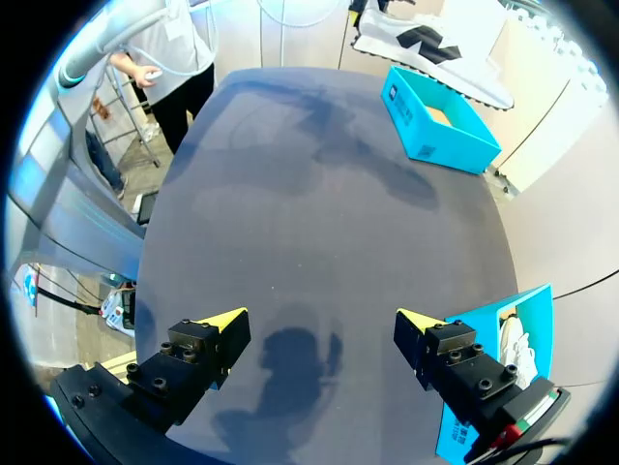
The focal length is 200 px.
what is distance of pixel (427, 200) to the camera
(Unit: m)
About 0.441 m
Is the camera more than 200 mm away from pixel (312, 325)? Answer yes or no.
Yes
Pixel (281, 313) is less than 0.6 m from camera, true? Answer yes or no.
Yes
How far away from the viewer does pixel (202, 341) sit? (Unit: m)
About 0.062 m
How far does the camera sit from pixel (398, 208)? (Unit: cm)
About 42.1 cm
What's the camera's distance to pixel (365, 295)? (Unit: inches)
About 13.5 in
